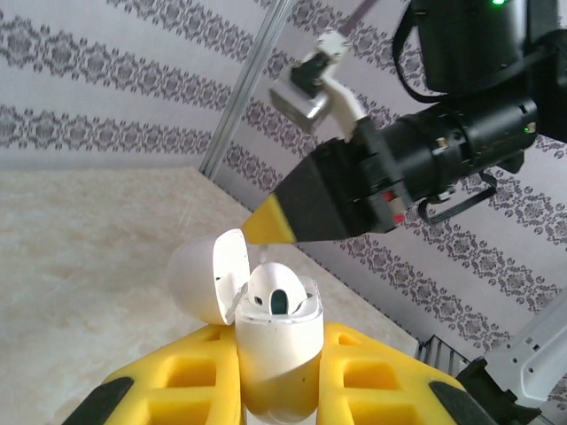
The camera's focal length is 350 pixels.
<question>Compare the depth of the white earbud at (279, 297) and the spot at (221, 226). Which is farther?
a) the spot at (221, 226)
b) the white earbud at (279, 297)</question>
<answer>a</answer>
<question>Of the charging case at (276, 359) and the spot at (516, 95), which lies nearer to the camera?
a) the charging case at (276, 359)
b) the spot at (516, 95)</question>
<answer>a</answer>
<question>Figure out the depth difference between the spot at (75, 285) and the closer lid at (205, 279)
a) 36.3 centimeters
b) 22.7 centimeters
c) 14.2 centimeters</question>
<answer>a</answer>
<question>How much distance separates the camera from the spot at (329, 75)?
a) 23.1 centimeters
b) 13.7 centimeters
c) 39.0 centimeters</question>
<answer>a</answer>
